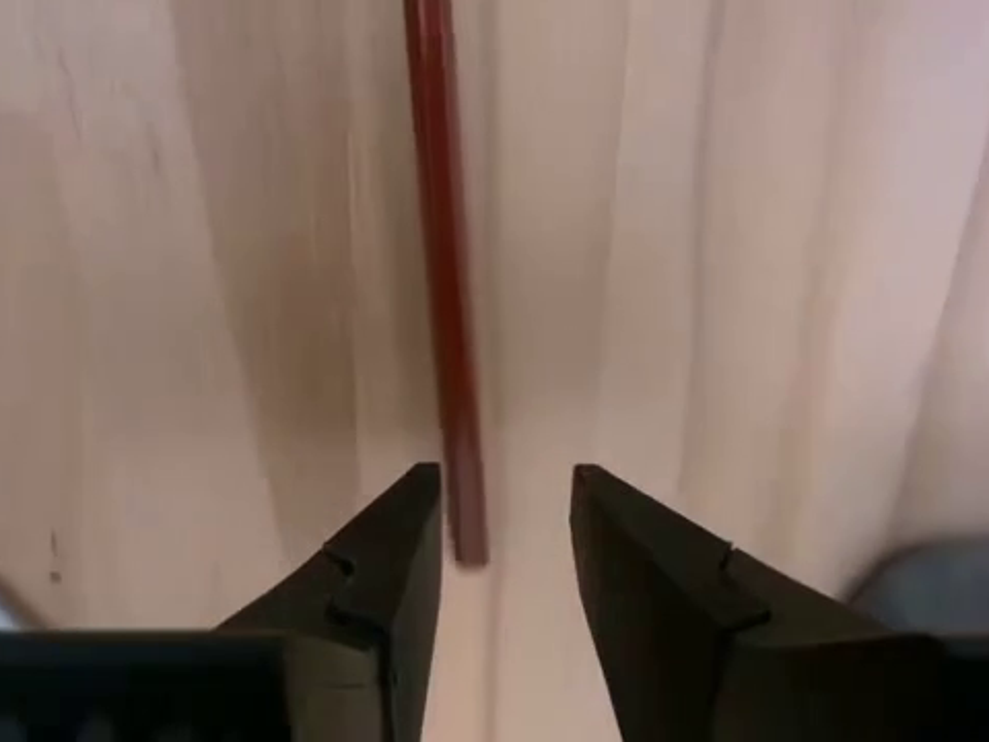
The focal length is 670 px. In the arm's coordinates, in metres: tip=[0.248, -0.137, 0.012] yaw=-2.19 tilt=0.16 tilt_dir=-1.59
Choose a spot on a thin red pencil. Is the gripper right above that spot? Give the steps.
Thin red pencil: at (446, 248)
Spot straight below the gripper: (490, 444)
Offset right in the picture ≈ -0.009 m
Offset up in the picture ≈ 0.037 m
Picture right, in the arm's axes = (cos(yaw), sin(yaw)) = (cos(-2.19), sin(-2.19)) = (-0.580, -0.814)
Picture up, in the arm's axes = (-sin(yaw), cos(yaw)) = (0.814, -0.580)
Move = offset right × picture right + offset up × picture up = -0.009 × (-0.580, -0.814) + 0.037 × (0.814, -0.580) = (0.035, -0.014) m
Target = tip + move = (0.248, -0.137) + (0.035, -0.014) = (0.283, -0.151) m
Distance to move = √(0.035² + (-0.014)²) = 0.038 m
Lined up (within 0.02 m)? 0.038 ≥ 0.02, so no
